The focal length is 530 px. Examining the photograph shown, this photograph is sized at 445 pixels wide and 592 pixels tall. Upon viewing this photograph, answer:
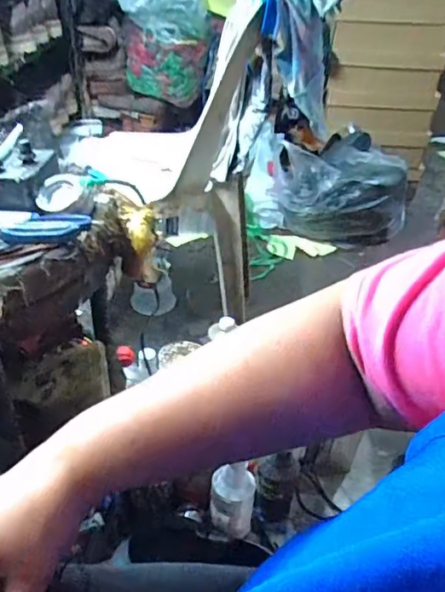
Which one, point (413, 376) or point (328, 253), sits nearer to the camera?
point (413, 376)

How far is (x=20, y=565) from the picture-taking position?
287 millimetres

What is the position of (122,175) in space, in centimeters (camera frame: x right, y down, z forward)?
(-24.3, -28.9, 127.4)

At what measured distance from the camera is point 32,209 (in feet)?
1.797

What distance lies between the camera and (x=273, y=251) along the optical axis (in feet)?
5.480

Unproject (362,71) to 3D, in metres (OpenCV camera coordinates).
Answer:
(0.443, -0.714, 1.798)

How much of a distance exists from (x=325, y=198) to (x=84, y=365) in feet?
3.730

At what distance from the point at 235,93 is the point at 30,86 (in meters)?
0.725

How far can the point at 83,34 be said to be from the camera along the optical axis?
1.707 meters

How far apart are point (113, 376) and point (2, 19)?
1047 millimetres

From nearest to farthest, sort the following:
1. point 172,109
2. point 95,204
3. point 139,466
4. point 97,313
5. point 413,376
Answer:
point 413,376 < point 139,466 < point 95,204 < point 97,313 < point 172,109

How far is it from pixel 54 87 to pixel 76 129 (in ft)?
0.540

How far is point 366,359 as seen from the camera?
0.974 ft

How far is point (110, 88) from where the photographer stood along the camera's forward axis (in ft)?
5.876

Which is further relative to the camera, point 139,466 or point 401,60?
point 401,60

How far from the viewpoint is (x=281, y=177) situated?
5.701 ft

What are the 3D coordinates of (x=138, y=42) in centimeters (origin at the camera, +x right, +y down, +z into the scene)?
(-27.0, -80.1, 171.6)

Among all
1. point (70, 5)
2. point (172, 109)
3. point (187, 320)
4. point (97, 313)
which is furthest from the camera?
point (172, 109)

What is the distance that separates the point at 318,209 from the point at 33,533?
1.476m

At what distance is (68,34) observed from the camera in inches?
65.50

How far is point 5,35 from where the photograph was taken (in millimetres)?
1323

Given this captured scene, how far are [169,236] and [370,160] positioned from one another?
63.2 cm

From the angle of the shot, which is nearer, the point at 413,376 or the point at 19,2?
the point at 413,376
